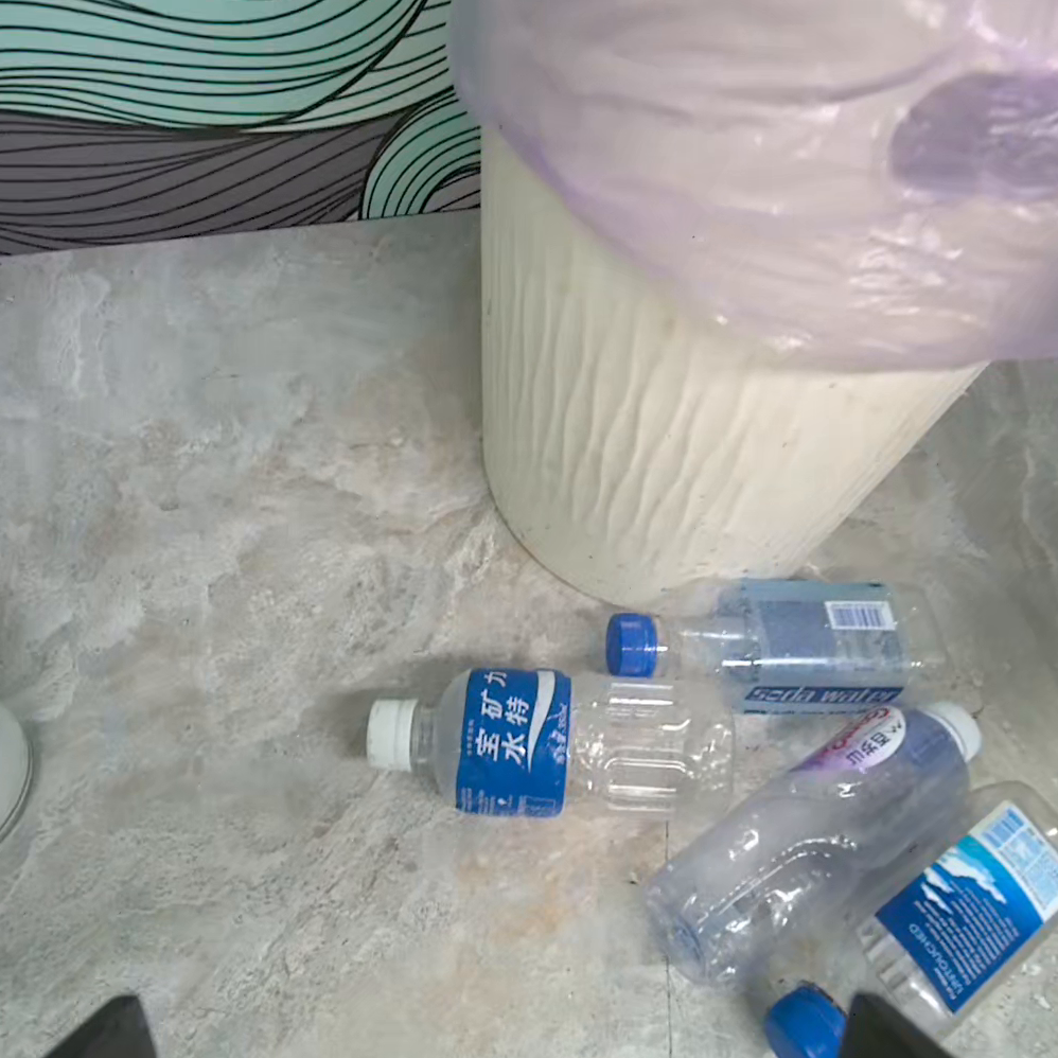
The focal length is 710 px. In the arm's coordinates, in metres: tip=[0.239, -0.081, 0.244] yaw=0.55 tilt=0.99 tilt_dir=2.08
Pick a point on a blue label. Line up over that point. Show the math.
Blue label: pixel (514, 717)
Where the gripper would land: (454, 1049)
Error right in the image ≈ 0.023 m
Error up in the image ≈ 0.115 m
Image right, in the arm's axes = (cos(yaw), sin(yaw)) = (cos(0.55), sin(0.55)) = (0.853, 0.523)
Image up, in the arm's axes = (-sin(yaw), cos(yaw)) = (-0.523, 0.853)
Move = error right * image right + error up * image up = 0.023 * (0.853, 0.523) + 0.115 * (-0.523, 0.853) = (-0.041, 0.110) m
New position = tip + move = (0.239, -0.081) + (-0.041, 0.110) = (0.198, 0.029) m
Length of the move = sqrt((-0.041)^2 + 0.110^2) = 0.117 m
Lined up to begin with (within 0.02 m)? 0.117 >= 0.02, so no
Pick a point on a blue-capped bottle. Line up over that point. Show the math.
Blue-capped bottle: pixel (804, 646)
Where the gripper would land: (454, 1049)
Error right in the image ≈ 0.164 m
Error up in the image ≈ 0.154 m
Image right, in the arm's axes = (cos(yaw), sin(yaw)) = (cos(0.55), sin(0.55)) = (0.853, 0.523)
Image up, in the arm's axes = (-sin(yaw), cos(yaw)) = (-0.523, 0.853)
Move = error right * image right + error up * image up = 0.164 * (0.853, 0.523) + 0.154 * (-0.523, 0.853) = (0.059, 0.217) m
New position = tip + move = (0.239, -0.081) + (0.059, 0.217) = (0.298, 0.136) m
Length of the move = sqrt(0.059^2 + 0.217^2) = 0.225 m
Lined up to begin with (within 0.02 m)? 0.225 >= 0.02, so no
